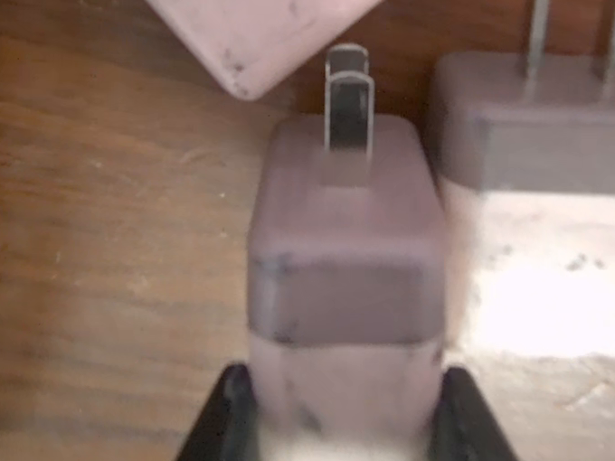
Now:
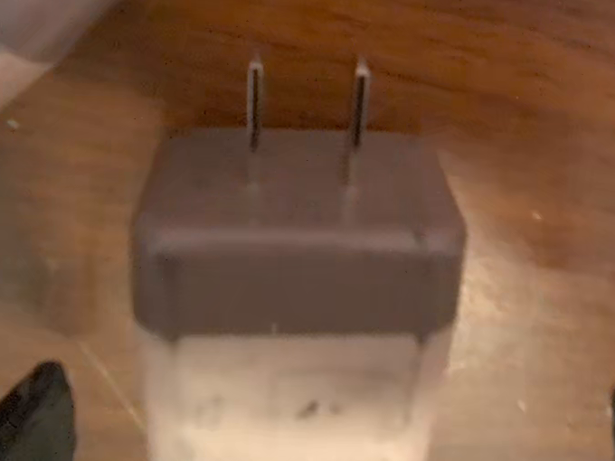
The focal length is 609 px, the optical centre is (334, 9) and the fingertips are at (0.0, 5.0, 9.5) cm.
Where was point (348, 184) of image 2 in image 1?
[605, 83]
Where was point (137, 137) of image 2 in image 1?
[408, 62]
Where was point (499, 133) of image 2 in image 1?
out of view
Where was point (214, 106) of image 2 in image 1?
[469, 36]
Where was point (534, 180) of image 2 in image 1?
out of view
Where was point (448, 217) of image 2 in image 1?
out of view
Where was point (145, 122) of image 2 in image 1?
[415, 49]
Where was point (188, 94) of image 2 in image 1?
[450, 26]
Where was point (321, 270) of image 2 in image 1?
[600, 139]
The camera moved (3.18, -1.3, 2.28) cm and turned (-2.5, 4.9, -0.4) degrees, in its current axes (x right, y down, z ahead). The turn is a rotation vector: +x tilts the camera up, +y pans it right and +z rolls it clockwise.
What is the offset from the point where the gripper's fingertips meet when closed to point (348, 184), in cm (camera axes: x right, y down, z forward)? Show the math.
In image 1: (605, 83)
Lens distortion: small
With the camera's turn undone = (605, 83) rotated by (2.5, -4.9, 0.4) degrees = (543, 56)
Shift in x = 543 − 348 = 195 px
Pixels from centre = 543 − 334 = 209 px
Depth = (focal length × move right − pixels from centre × move ahead) / shift = (609 × 3.18 − 209 × 2.28) / 195 = (1936.62 − 476.52) / 195 = 1460.1 / 195 = 7.5 cm
Right of the camera ≈ 0.2 cm
Down from the camera ≈ 2.0 cm
From the fingertips = (right, down, depth) − fingertips = (0.2, 2.0, 7.5) − (0.0, 5.0, 9.5) = (0.2, -3.0, -2.0) cm
Between the fingers? no
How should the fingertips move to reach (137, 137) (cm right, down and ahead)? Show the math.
In image 1: (408, 62)
Lens distortion: small
With the camera's turn undone = (408, 62) rotated by (2.5, -4.9, 0.4) degrees = (355, 35)
Shift in x = 355 − 137 = 218 px
Pixels from centre = 355 − 334 = 21 px
Depth = (focal length × move right − pixels from centre × move ahead) / shift = (609 × 3.18 − 21 × 2.28) / 218 = (1936.62 − 47.88) / 218 = 1888.74 / 218 = 8.7 cm
Right of the camera = (x − centre x) × depth / focal length = (137 − 334) × 8.7 / 609 = -2.8 cm
Down from the camera = (y − centre y) × depth / focal length = (137 − 9) × 8.7 / 609 = 1.8 cm
From the fingertips = (right, down, depth) − fingertips = (-2.8, 1.8, 8.7) − (0.0, 5.0, 9.5) = (-2.8, -3.2, -0.8) cm
Between the fingers? no
